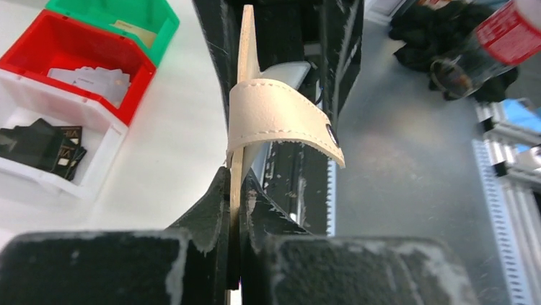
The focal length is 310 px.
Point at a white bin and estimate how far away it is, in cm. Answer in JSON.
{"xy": [13, 99], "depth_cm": 44.8}
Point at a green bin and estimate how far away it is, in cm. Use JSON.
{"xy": [125, 8], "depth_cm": 57.4}
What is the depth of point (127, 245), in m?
0.034
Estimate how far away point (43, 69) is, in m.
0.497
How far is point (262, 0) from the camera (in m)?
0.187
